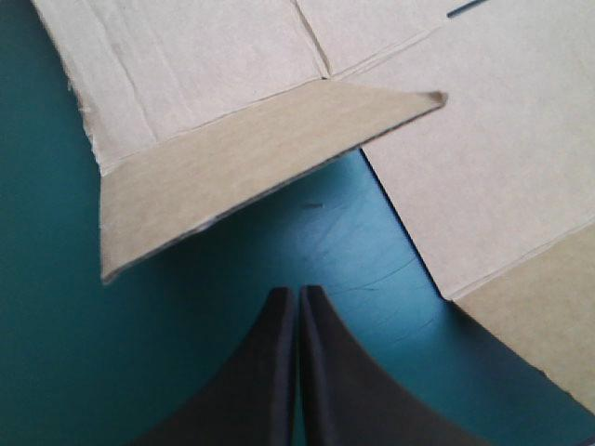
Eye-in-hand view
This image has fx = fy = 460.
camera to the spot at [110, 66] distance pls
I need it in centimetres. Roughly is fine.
19 cm
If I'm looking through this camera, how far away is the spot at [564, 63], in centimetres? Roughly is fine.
19 cm
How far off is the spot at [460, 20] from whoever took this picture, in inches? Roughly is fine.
8 in
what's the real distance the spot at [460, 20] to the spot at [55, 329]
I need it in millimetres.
203 mm
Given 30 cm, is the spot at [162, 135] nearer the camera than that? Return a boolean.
True
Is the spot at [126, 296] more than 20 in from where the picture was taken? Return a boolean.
False
